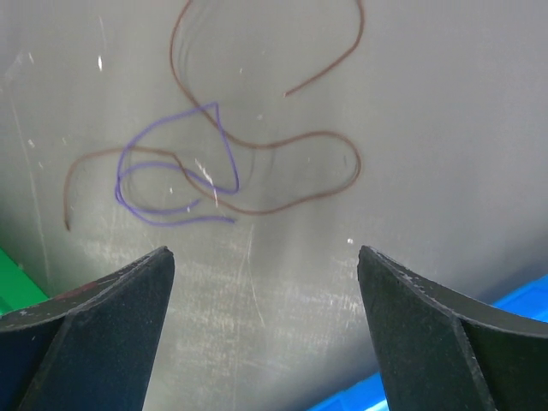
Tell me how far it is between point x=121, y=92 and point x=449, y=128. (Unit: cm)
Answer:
About 26 cm.
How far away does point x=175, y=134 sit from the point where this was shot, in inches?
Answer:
About 11 in.
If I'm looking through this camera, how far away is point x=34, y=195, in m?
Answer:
About 0.28 m.
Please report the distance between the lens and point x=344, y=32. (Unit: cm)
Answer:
About 26 cm.
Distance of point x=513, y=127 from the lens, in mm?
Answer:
About 251 mm.
